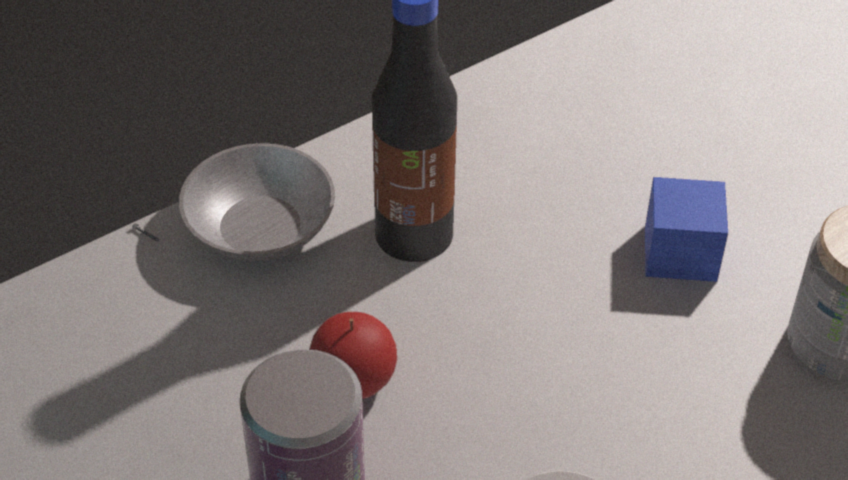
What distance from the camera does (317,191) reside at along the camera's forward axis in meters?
1.153

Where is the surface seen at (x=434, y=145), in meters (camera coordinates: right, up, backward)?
(0.007, 0.066, -1.047)

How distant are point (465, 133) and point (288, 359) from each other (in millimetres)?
360

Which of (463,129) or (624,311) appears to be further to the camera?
(463,129)

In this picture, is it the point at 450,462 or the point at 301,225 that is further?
the point at 301,225

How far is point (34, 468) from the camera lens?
100.2 centimetres

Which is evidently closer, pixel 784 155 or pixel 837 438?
pixel 837 438

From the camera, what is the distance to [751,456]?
1013 mm

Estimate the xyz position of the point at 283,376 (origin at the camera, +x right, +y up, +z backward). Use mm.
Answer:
(-86, -83, -918)

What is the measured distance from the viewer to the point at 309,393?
35.79 inches

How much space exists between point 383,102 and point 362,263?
0.490 feet

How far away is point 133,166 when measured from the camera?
7.197ft

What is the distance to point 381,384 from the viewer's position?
1.020 meters

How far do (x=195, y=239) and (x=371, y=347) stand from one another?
0.207 metres

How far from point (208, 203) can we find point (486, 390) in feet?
0.879

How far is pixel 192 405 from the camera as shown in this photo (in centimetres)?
103.9

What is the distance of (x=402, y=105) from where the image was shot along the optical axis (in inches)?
40.30

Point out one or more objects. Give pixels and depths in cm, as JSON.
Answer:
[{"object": "cube", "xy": [686, 229], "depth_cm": 108.2}, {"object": "bottle", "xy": [414, 139], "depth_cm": 103.8}]
